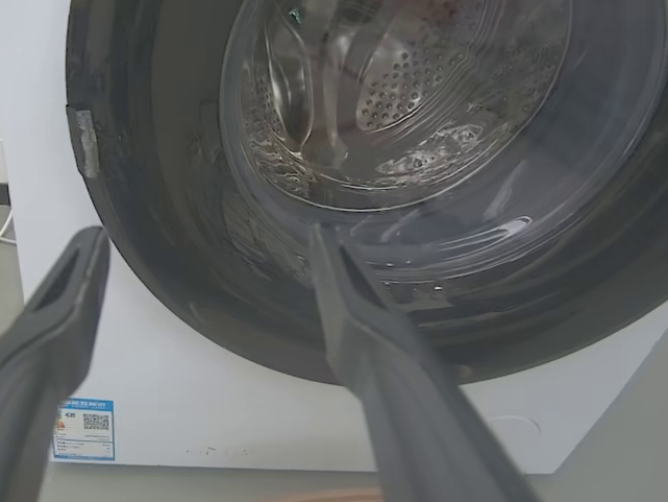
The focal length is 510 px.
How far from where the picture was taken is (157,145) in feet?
1.068

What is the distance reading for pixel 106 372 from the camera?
1.568 feet

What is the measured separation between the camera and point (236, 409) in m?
0.545

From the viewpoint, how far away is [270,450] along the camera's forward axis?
23.62 inches

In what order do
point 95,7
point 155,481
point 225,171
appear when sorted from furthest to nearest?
point 155,481 → point 225,171 → point 95,7

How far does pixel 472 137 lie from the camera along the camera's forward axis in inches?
18.51

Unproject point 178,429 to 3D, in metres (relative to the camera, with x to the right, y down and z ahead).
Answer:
(-0.168, 0.196, 0.550)

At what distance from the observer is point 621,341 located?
575 millimetres

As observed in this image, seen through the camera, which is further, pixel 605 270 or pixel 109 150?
pixel 605 270

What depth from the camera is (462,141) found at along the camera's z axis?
1.547ft

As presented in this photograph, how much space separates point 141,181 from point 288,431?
0.360 meters

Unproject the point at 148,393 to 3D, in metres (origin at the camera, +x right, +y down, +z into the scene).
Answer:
(-0.189, 0.148, 0.509)

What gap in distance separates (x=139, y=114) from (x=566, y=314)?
0.378 meters

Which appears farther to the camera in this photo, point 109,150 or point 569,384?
point 569,384

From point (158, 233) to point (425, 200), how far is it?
24.8 cm

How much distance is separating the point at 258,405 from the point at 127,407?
0.452 feet

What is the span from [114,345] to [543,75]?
1.431ft

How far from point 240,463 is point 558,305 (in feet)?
1.252

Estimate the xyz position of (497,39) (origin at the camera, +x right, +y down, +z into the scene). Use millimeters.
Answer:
(125, -165, 417)

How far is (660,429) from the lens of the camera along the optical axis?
85.6cm

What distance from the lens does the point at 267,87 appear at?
15.31 inches

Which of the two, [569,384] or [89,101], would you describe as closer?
[89,101]

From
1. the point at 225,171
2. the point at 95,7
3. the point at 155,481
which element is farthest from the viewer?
the point at 155,481
